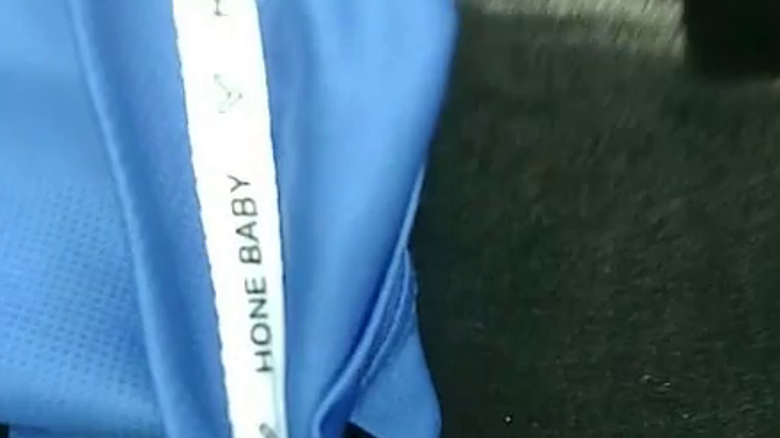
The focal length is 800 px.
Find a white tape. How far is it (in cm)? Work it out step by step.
Location: (227, 167)
Endpoints: (201, 221), (278, 210)
Size in the image = sqrt((278 - 201)^2 + (221 - 210)^2) = 78 px
Real size ≈ 1.1 cm
Distance = focal length * real size / size in the image = 800 * 1.1 / 78 = 11.3 cm
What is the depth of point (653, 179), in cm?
18.7
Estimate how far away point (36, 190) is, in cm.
14.7
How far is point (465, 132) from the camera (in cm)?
18.4
